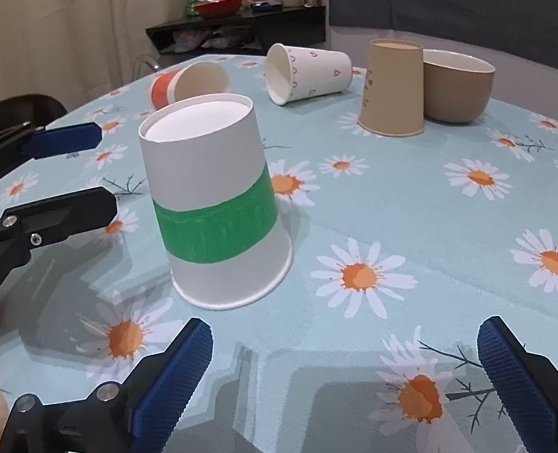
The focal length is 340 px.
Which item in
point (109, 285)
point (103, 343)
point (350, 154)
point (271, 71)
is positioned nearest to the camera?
point (103, 343)

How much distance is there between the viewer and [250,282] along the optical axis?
0.553 ft

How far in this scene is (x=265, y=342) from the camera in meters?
0.15

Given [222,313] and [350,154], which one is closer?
[222,313]

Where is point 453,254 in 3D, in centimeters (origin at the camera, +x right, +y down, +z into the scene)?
(10.3, 1.7, 18.1)

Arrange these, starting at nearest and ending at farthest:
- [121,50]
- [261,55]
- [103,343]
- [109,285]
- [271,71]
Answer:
[103,343] < [109,285] < [271,71] < [261,55] < [121,50]

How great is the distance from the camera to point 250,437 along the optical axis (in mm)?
119

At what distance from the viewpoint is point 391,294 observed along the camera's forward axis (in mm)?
166

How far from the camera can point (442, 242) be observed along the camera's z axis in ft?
0.62

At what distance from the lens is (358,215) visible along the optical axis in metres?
0.22

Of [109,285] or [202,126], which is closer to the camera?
[202,126]

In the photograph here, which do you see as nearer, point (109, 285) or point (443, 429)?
point (443, 429)

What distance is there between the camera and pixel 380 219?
21.2 cm

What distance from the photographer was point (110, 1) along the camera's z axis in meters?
0.97

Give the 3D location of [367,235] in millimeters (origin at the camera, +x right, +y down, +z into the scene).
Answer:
(54, 5, 202)

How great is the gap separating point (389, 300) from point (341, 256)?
0.04 meters

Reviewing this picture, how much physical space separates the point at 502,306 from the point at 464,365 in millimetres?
45

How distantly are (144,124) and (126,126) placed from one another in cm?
30.3

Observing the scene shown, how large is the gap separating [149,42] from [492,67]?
133.1 cm

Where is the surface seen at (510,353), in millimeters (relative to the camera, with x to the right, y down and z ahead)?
(65, 37, 75)

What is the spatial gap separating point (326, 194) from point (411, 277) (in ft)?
0.30

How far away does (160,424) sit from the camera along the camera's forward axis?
0.07m

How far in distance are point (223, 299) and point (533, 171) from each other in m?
0.28
